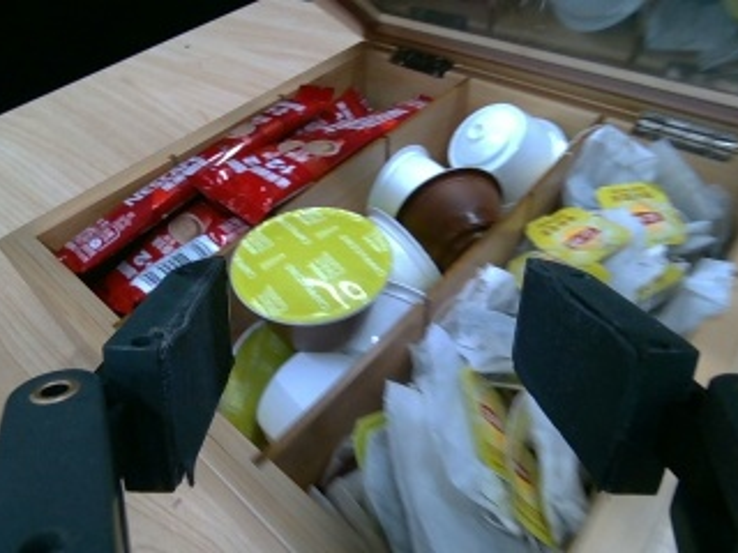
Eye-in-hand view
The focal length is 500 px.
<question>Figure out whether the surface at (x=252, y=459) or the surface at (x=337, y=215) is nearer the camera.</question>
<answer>The surface at (x=252, y=459).</answer>
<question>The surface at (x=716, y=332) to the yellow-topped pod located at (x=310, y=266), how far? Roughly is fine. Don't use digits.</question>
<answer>Five inches.</answer>
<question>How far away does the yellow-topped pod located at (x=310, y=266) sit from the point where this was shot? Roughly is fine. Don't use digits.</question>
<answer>Six inches.</answer>
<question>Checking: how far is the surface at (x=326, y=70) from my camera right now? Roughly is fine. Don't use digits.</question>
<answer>Eleven inches.</answer>
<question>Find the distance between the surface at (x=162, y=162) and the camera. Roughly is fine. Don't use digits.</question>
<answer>Nine inches.</answer>
